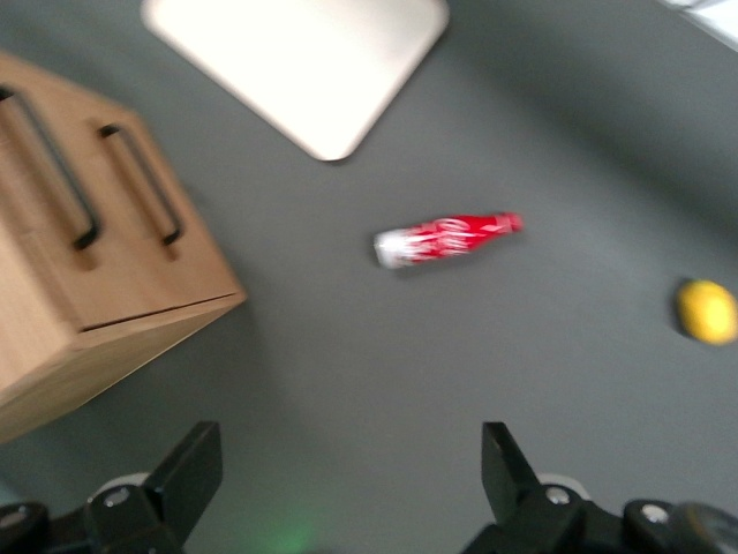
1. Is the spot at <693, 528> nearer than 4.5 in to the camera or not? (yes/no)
Yes.
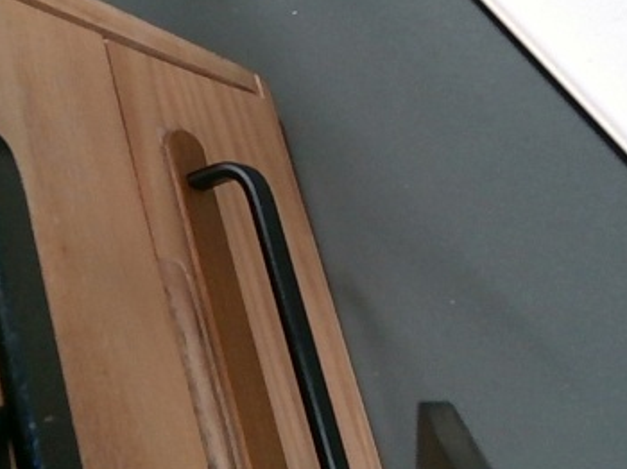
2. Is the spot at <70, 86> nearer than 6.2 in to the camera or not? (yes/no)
No.
